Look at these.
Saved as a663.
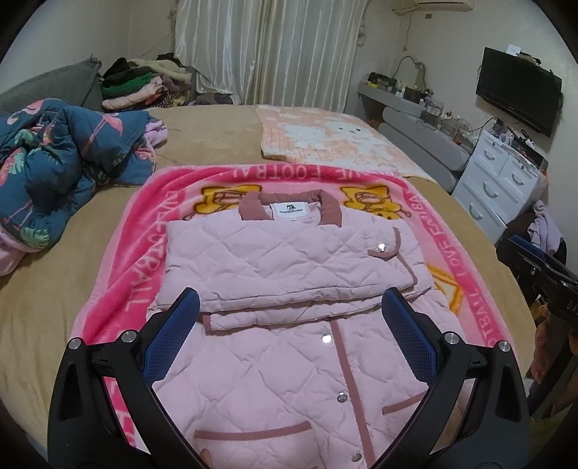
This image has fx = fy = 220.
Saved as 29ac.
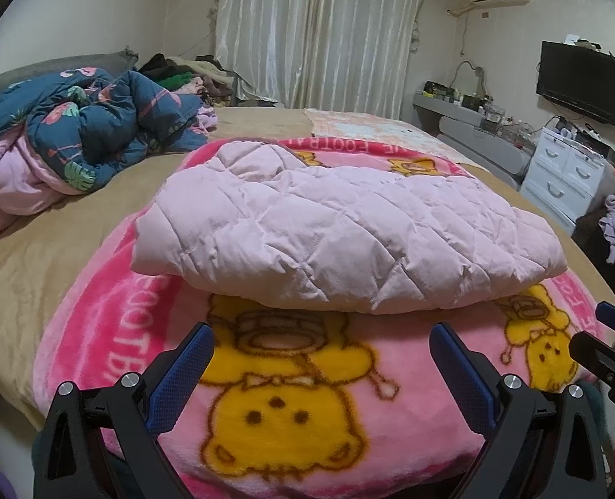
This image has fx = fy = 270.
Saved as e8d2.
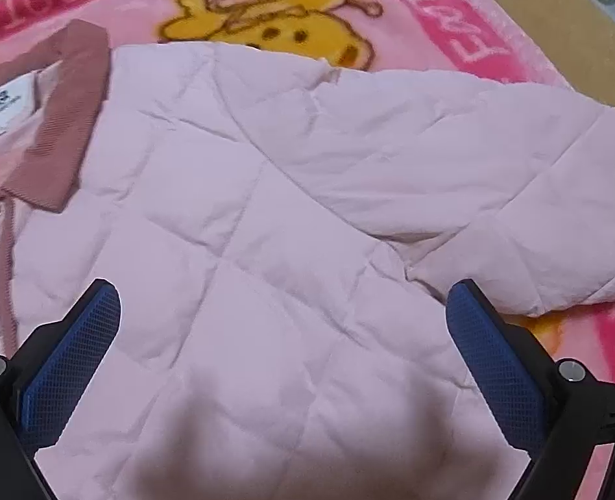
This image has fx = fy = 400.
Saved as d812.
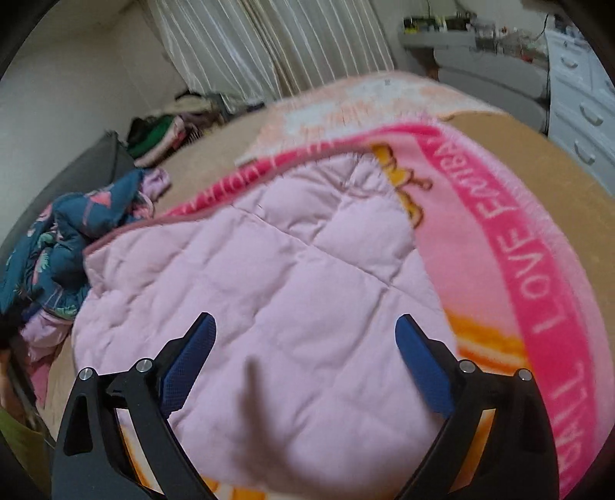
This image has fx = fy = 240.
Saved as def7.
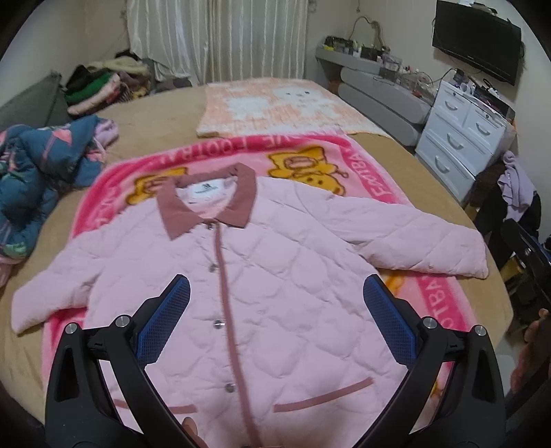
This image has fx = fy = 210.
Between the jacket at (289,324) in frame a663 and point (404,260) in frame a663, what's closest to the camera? jacket at (289,324) in frame a663
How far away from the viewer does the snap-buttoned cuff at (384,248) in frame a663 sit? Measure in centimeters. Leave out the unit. 40.6
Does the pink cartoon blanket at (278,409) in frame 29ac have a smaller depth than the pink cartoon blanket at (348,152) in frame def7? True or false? True.
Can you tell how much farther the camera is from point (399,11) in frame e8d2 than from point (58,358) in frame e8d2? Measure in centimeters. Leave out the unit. 25.5
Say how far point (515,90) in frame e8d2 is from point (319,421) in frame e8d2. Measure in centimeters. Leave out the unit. 26.1
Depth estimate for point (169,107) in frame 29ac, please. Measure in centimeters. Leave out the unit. 71.1
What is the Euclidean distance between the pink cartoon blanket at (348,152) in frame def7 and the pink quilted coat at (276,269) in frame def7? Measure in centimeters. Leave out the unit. 45.7
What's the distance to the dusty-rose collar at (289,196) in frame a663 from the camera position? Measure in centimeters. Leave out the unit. 55.8
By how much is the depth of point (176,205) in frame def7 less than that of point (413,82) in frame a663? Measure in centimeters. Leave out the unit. 148.0
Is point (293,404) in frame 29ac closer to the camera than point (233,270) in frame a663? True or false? True.
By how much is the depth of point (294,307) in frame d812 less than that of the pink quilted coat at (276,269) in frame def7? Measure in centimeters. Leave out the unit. 17.0
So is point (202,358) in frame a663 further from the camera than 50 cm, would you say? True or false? False.
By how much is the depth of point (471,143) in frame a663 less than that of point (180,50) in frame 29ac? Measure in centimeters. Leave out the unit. 86.1
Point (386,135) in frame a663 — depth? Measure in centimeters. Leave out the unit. 202.3
